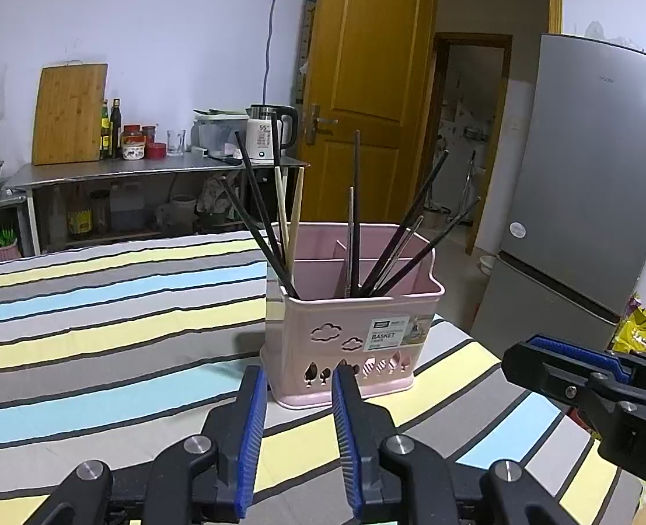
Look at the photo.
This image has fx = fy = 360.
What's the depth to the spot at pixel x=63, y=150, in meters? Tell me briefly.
Maybe 1.16m.
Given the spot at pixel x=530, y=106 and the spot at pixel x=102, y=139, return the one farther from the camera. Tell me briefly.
My answer is the spot at pixel x=530, y=106.
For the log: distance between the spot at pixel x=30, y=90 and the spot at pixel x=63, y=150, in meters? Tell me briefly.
It comes to 0.34m.
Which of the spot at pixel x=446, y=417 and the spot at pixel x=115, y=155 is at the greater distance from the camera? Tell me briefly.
The spot at pixel x=115, y=155 is further away.
